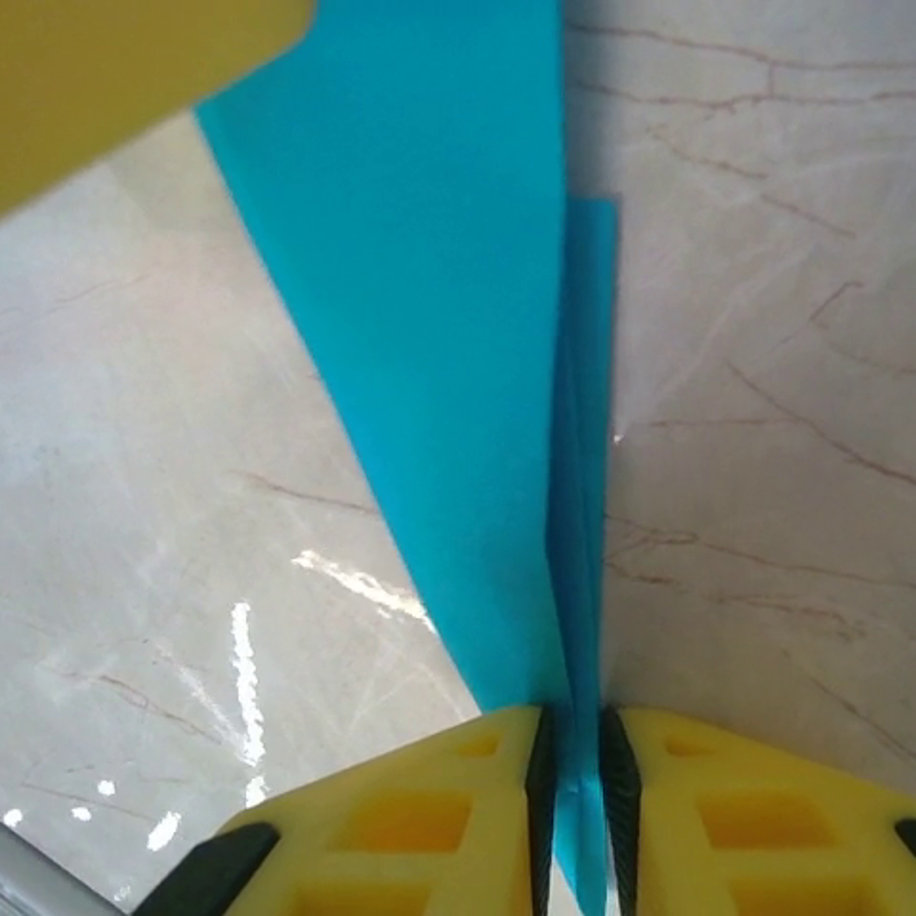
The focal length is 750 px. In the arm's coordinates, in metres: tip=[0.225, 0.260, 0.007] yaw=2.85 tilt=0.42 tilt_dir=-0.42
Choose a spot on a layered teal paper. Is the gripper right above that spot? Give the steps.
Layered teal paper: at (392, 153)
Going straight down, the gripper lands at: (583, 743)
Gap right in the picture: about -0.018 m
Gap up in the picture: about 0.069 m
Picture right, in the arm's axes = (cos(yaw), sin(yaw)) = (cos(2.85), sin(2.85)) = (-0.958, 0.287)
Picture up, in the arm's axes = (-sin(yaw), cos(yaw)) = (-0.287, -0.958)
Move = gap right * picture right + gap up * picture up = -0.018 * (-0.958, 0.287) + 0.069 * (-0.287, -0.958) = (-0.003, -0.071) m
Goal = tip + move = (0.225, 0.260) + (-0.003, -0.071) = (0.222, 0.189) m
Length of the move = sqrt((-0.003)^2 + (-0.071)^2) = 0.071 m
Lined up (within 0.02 m)? 0.071 >= 0.02, so no
